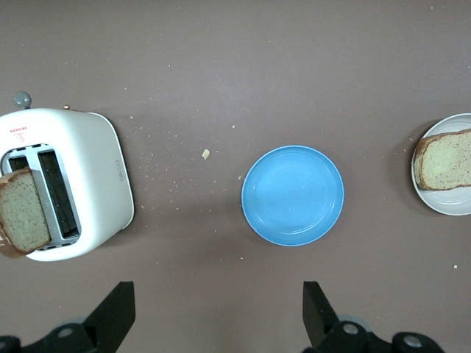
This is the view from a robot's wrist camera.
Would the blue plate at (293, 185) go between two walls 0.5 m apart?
Yes
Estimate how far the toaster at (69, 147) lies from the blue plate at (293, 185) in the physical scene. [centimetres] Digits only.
38.7
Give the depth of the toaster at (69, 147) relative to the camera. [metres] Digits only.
0.393
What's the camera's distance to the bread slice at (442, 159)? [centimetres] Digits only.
53.3
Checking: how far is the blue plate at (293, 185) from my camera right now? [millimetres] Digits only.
563
